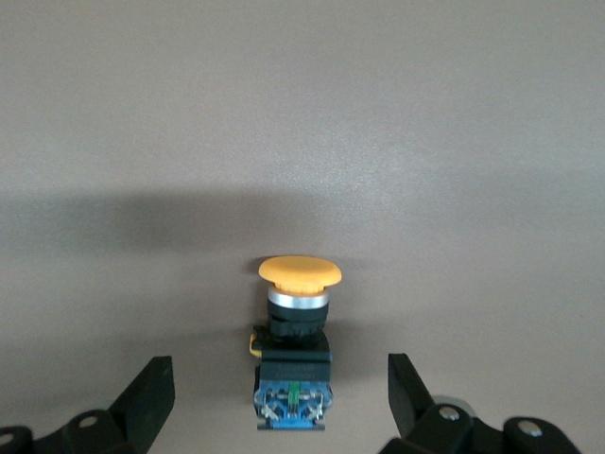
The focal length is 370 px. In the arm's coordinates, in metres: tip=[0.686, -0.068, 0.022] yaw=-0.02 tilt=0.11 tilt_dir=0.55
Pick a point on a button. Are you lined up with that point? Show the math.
Button: at (295, 355)
Going straight down, the gripper lands at: (280, 361)
Gap right in the image ~ 0.006 m
Gap up in the image ~ 0.005 m
Image right, in the arm's axes = (cos(yaw), sin(yaw)) = (cos(-0.02), sin(-0.02)) = (1.000, -0.020)
Image up, in the arm's axes = (-sin(yaw), cos(yaw)) = (0.020, 1.000)
Move = gap right * image right + gap up * image up = 0.006 * (1.000, -0.020) + 0.005 * (0.020, 1.000) = (0.006, 0.005) m
Goal = tip + move = (0.686, -0.068) + (0.006, 0.005) = (0.692, -0.063) m
Length of the move = sqrt(0.006**2 + 0.005**2) = 0.008 m
Lined up (within 0.02 m)? 0.008 < 0.02, so yes
